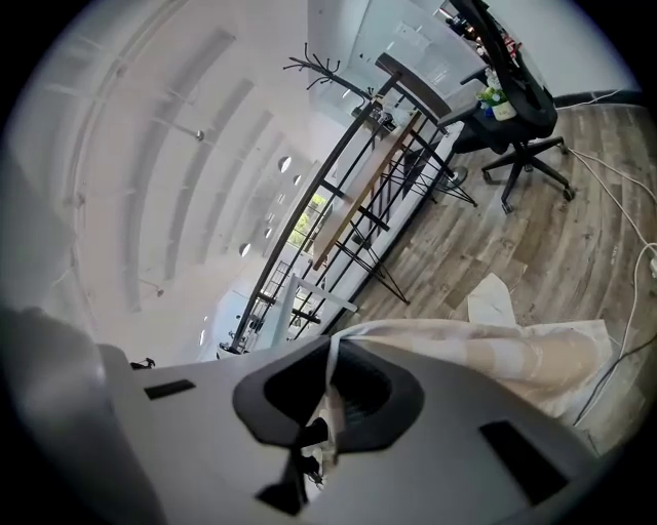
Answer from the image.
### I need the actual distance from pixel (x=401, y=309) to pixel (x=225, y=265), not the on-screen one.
Approximately 20 feet

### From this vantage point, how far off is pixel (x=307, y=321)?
Approximately 6 feet

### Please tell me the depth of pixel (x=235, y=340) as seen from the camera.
Approximately 6 feet

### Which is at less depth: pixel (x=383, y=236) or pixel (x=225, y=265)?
Pixel (x=383, y=236)

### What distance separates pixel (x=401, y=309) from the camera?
Approximately 3 feet

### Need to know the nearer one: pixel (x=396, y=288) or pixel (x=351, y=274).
Pixel (x=396, y=288)

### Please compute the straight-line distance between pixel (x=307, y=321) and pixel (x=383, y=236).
Approximately 5 feet

